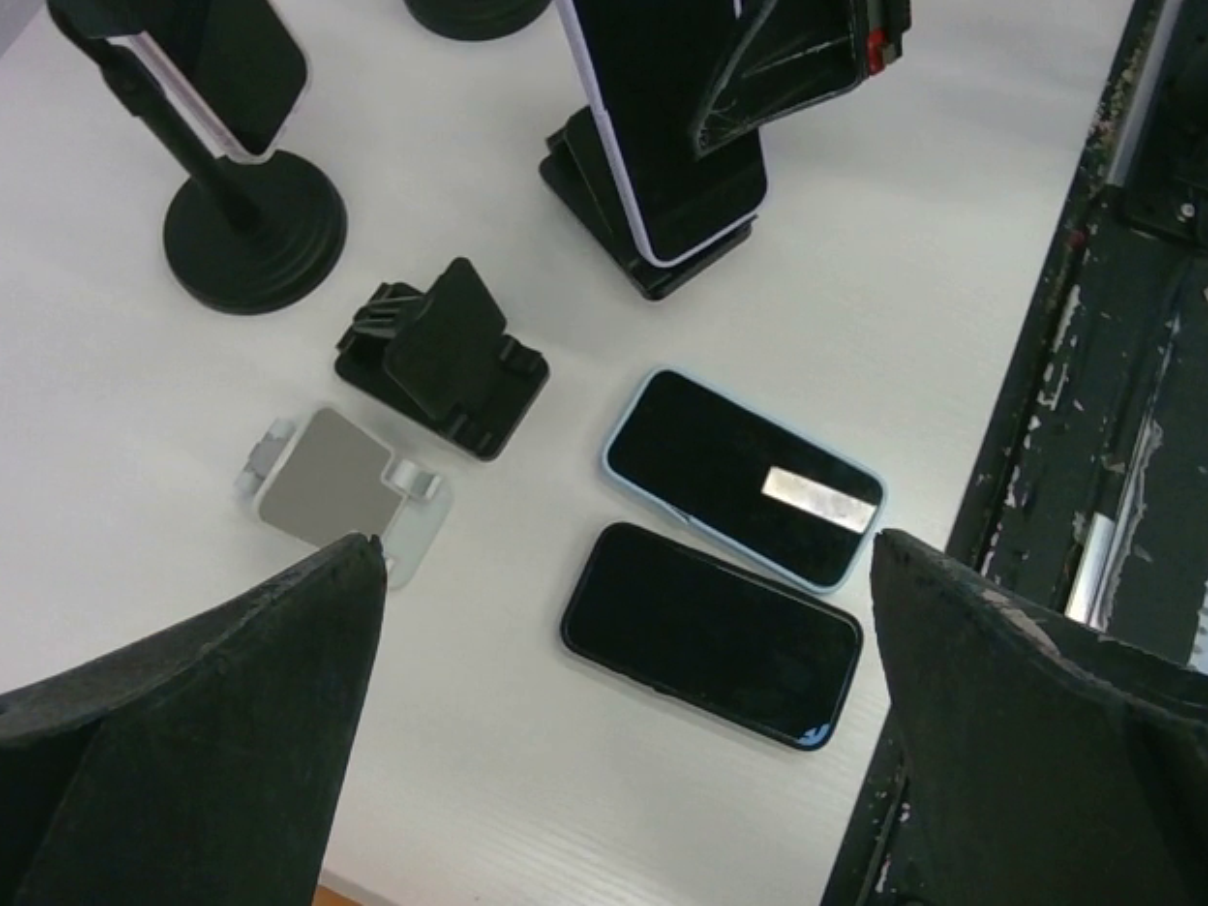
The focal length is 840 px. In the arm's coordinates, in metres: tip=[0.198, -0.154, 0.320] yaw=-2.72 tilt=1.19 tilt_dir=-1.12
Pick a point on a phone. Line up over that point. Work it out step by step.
Phone: pixel (680, 620)
Spot straight below the gripper: (664, 657)
Offset right in the picture: about 0.008 m
Offset up in the picture: about 0.018 m
Picture right, in the arm's axes = (cos(yaw), sin(yaw)) = (cos(-2.72), sin(-2.72)) = (-0.912, -0.409)
Picture up, in the arm's axes = (-sin(yaw), cos(yaw)) = (0.409, -0.912)
Move = offset right * picture right + offset up * picture up = 0.008 * (-0.912, -0.409) + 0.018 * (0.409, -0.912) = (0.000, -0.020) m
Target = tip + move = (0.198, -0.154) + (0.000, -0.020) = (0.198, -0.174) m
Length of the move = sqrt(0.000^2 + (-0.020)^2) = 0.02000 m
Lined up before moving (within 0.02 m)? 0.02000 >= 0.02, so no
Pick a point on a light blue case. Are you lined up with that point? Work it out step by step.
Light blue case: pixel (709, 533)
Spot straight below the gripper: (664, 657)
Offset right in the picture: about 0.025 m
Offset up in the picture: about 0.066 m
Picture right, in the arm's axes = (cos(yaw), sin(yaw)) = (cos(-2.72), sin(-2.72)) = (-0.912, -0.409)
Picture up, in the arm's axes = (-sin(yaw), cos(yaw)) = (0.409, -0.912)
Move = offset right * picture right + offset up * picture up = 0.025 * (-0.912, -0.409) + 0.066 * (0.409, -0.912) = (0.004, -0.070) m
Target = tip + move = (0.198, -0.154) + (0.004, -0.070) = (0.202, -0.224) m
Length of the move = sqrt(0.004^2 + (-0.070)^2) = 0.070 m
Lined up (within 0.02 m)? 0.070 >= 0.02, so no
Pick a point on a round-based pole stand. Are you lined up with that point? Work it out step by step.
Round-based pole stand: pixel (254, 252)
Spot straight below the gripper: (664, 657)
Offset right in the picture: about -0.246 m
Offset up in the picture: about 0.240 m
Picture right, in the arm's axes = (cos(yaw), sin(yaw)) = (cos(-2.72), sin(-2.72)) = (-0.912, -0.409)
Picture up, in the arm's axes = (-sin(yaw), cos(yaw)) = (0.409, -0.912)
Move = offset right * picture right + offset up * picture up = -0.246 * (-0.912, -0.409) + 0.240 * (0.409, -0.912) = (0.323, -0.118) m
Target = tip + move = (0.198, -0.154) + (0.323, -0.118) = (0.521, -0.272) m
Length of the move = sqrt(0.323^2 + (-0.118)^2) = 0.344 m
Lined up (within 0.02 m)? 0.344 >= 0.02, so no
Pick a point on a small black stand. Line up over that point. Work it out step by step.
Small black stand: pixel (436, 359)
Spot straight below the gripper: (664, 657)
Offset right in the picture: about -0.112 m
Offset up in the picture: about 0.142 m
Picture right, in the arm's axes = (cos(yaw), sin(yaw)) = (cos(-2.72), sin(-2.72)) = (-0.912, -0.409)
Picture up, in the arm's axes = (-sin(yaw), cos(yaw)) = (0.409, -0.912)
Move = offset right * picture right + offset up * picture up = -0.112 * (-0.912, -0.409) + 0.142 * (0.409, -0.912) = (0.160, -0.084) m
Target = tip + move = (0.198, -0.154) + (0.160, -0.084) = (0.358, -0.238) m
Length of the move = sqrt(0.160^2 + (-0.084)^2) = 0.181 m
Lined up before moving (within 0.02 m)? 0.181 >= 0.02, so no
